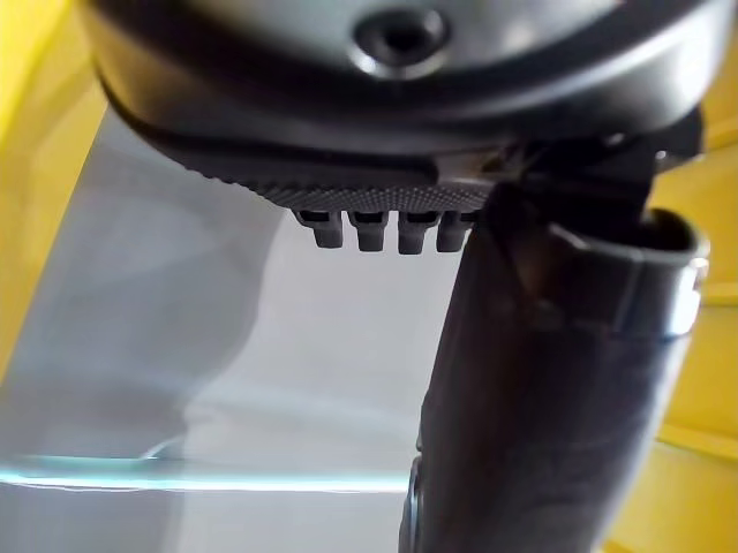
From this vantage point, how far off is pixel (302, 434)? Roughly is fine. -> Estimated at 47 centimeters.
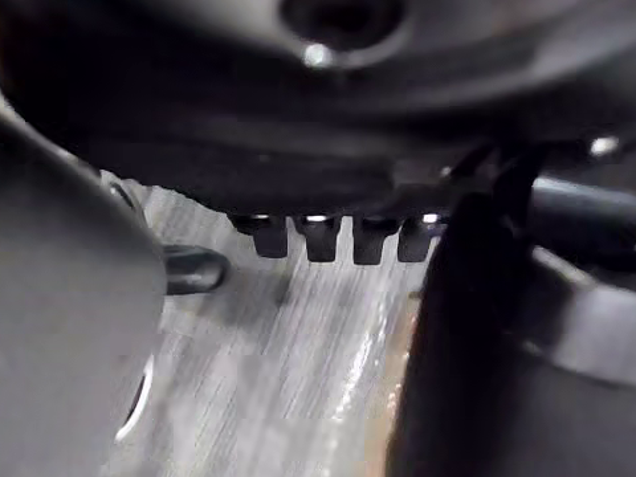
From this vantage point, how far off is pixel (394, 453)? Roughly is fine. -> Estimated at 6 centimeters.
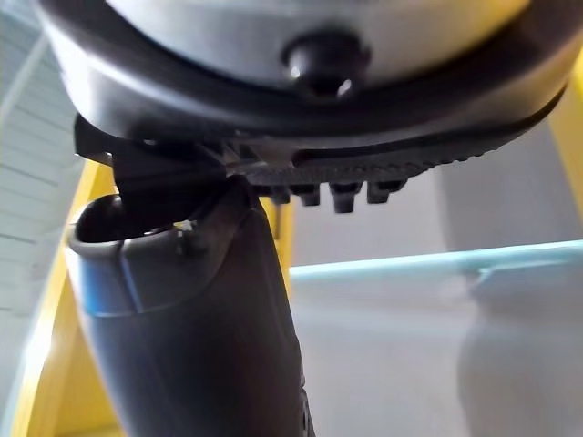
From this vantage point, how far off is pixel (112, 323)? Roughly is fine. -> Estimated at 6 centimeters.
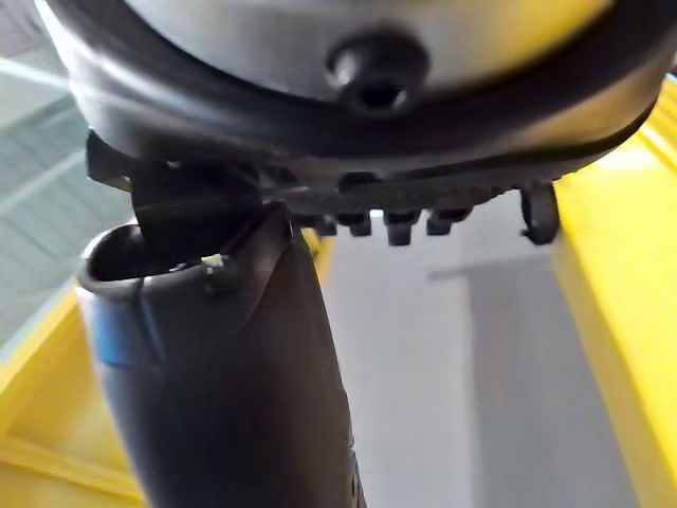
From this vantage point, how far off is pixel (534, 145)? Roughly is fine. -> Estimated at 6 centimeters.
